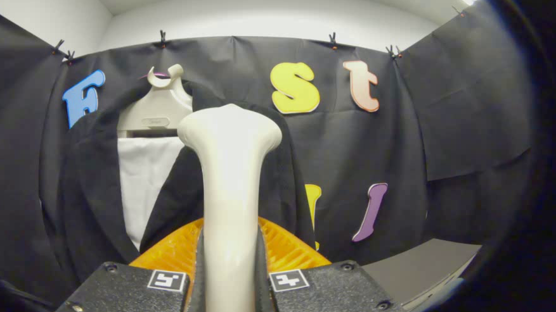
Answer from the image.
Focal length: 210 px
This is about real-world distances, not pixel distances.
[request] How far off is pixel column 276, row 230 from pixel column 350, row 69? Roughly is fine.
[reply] 0.92 m
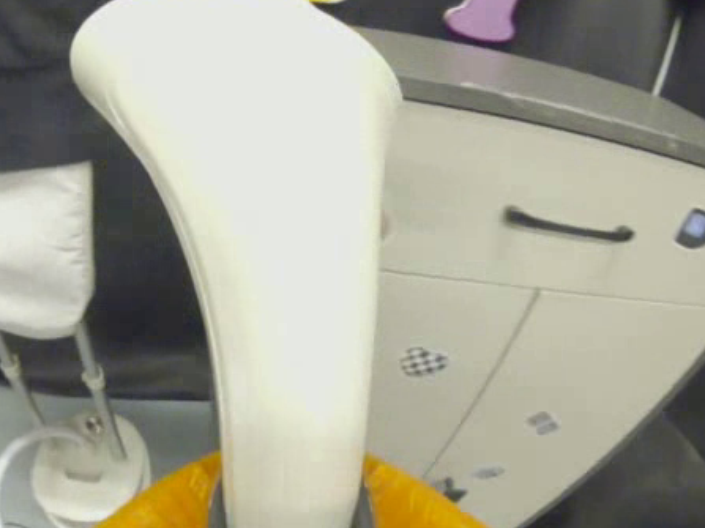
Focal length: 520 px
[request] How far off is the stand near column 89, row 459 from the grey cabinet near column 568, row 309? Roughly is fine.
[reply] 0.83 m
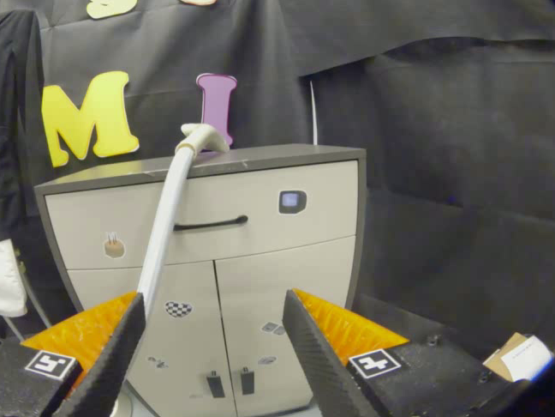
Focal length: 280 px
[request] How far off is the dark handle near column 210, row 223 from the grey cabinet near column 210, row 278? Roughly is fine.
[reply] 0.10 m
